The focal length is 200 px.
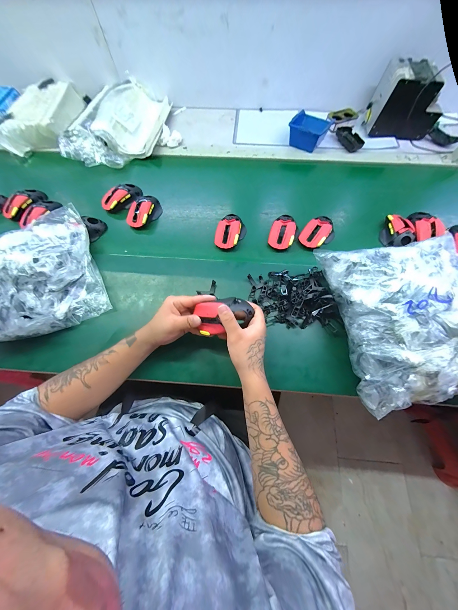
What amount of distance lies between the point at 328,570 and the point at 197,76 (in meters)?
1.271

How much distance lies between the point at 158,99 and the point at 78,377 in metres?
0.977

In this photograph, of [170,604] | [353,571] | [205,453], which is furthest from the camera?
[353,571]

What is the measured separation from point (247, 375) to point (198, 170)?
0.640 metres

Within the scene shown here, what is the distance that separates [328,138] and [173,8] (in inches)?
23.01

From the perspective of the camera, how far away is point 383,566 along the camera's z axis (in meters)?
0.780

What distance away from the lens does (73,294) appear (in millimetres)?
467

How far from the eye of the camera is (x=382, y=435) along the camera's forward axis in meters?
0.972

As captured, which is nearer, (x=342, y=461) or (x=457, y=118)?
(x=457, y=118)

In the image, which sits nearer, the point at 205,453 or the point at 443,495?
the point at 205,453

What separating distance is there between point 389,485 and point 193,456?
1.112m

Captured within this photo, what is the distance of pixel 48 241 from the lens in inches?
17.96

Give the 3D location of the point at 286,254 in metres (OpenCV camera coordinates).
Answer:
(0.152, -0.134, 0.541)

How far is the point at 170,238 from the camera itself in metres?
0.572

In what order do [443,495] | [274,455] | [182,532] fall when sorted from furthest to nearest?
[443,495]
[274,455]
[182,532]

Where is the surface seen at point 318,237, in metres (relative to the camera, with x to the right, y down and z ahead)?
(0.228, -0.172, 0.523)

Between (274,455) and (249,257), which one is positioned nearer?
(274,455)

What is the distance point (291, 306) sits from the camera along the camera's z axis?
46.5 centimetres

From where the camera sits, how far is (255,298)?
486mm

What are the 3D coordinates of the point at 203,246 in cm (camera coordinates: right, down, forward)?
(-6.9, -16.1, 55.9)

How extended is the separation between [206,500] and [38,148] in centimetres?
103.3

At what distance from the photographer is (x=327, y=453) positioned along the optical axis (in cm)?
96.2

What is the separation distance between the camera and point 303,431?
3.408 feet
